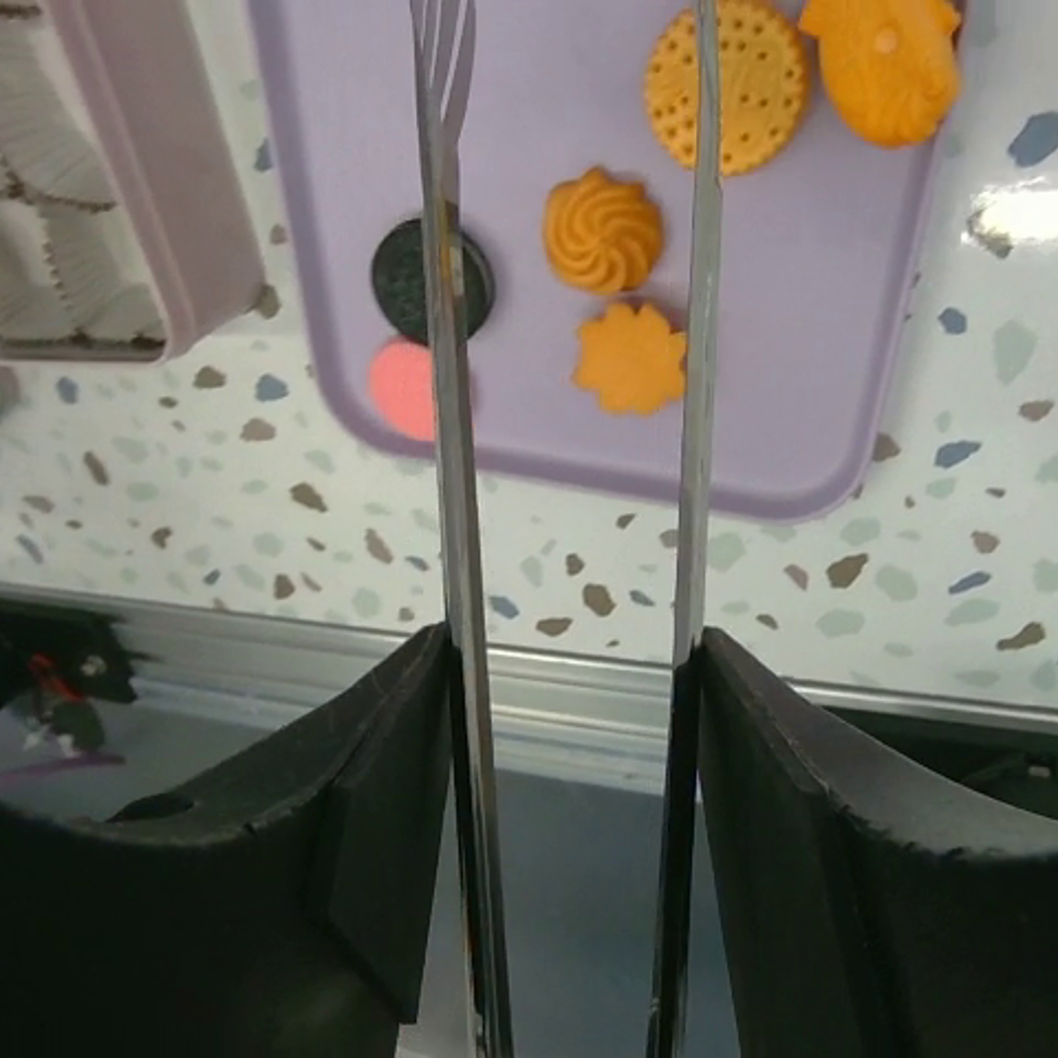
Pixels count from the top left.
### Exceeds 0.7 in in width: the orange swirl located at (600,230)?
Yes

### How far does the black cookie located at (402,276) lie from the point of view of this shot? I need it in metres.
0.316 m

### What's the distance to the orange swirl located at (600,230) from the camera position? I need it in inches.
11.1 in

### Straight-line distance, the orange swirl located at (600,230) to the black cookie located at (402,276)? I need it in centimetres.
7.9 cm

